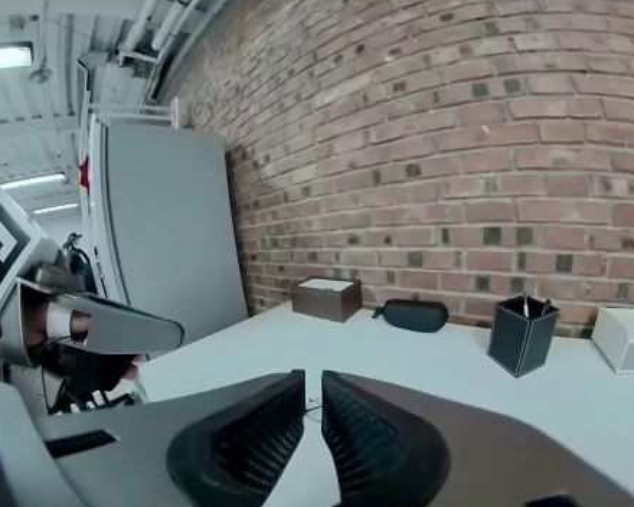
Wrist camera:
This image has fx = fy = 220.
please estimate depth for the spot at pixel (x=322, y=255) Approximately 758 millimeters.
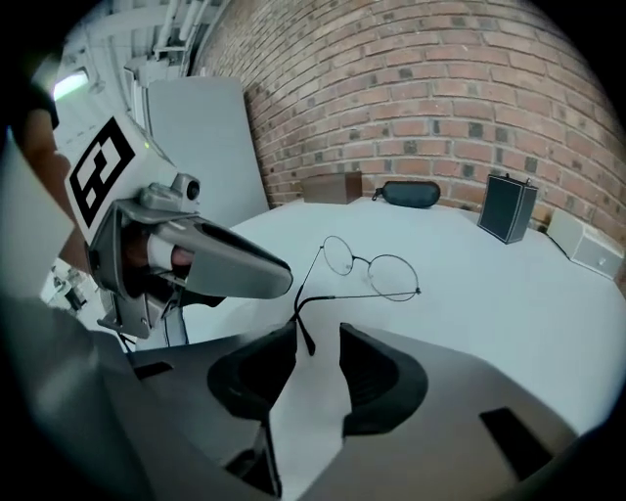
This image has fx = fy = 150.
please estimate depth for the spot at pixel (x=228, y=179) Approximately 647 millimeters.
